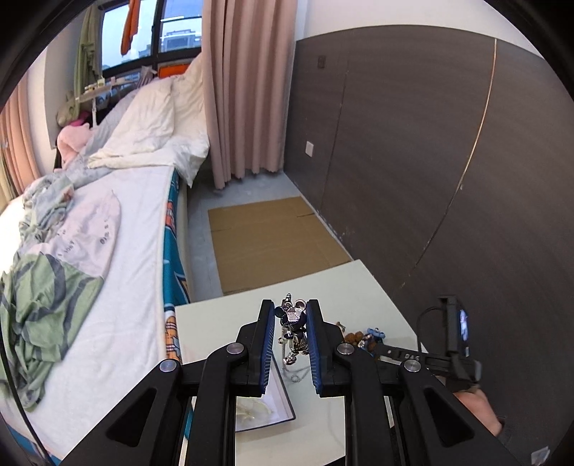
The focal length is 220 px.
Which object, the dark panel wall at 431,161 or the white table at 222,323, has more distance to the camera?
dark panel wall
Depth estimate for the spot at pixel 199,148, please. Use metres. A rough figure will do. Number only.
1.16
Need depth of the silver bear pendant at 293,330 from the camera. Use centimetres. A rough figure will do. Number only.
12
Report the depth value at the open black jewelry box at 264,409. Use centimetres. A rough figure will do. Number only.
28
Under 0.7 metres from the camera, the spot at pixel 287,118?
no
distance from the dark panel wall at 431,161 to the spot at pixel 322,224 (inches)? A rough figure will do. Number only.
33
